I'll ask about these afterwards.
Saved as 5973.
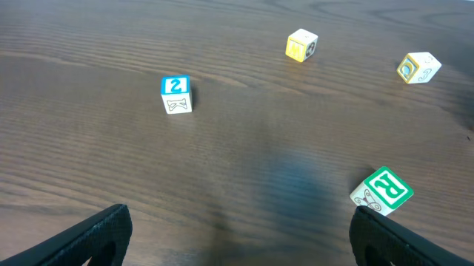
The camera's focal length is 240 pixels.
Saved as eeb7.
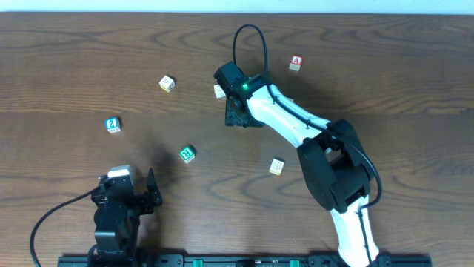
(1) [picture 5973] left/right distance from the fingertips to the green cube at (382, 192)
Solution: 115 mm to the right
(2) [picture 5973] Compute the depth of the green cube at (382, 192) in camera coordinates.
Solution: 191 mm
